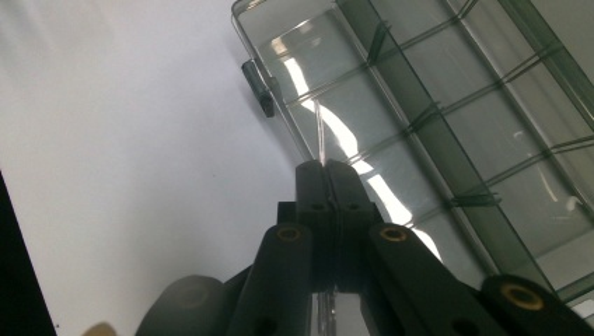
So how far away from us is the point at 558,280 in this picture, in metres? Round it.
~0.16 m
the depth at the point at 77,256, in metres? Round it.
~0.19 m
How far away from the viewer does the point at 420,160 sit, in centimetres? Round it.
~18 cm
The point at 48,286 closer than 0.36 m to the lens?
yep
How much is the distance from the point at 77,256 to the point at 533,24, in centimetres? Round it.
~29 cm
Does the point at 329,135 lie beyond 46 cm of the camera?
nope
